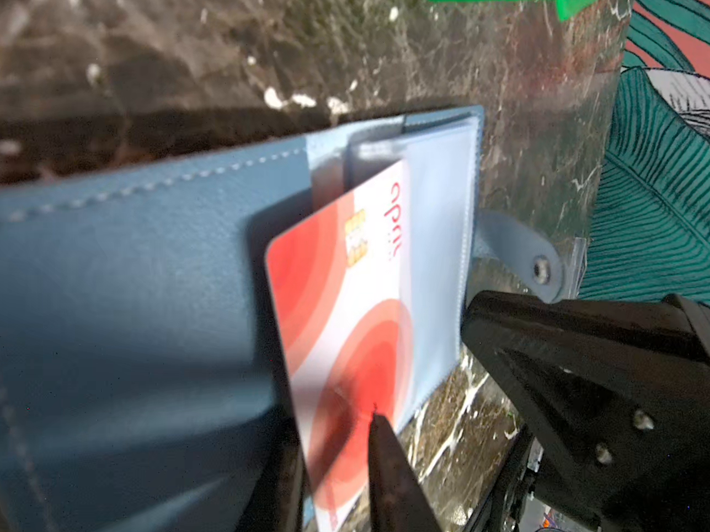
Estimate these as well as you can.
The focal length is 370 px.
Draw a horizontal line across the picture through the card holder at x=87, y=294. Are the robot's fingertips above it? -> nope
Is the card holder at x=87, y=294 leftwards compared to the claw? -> yep
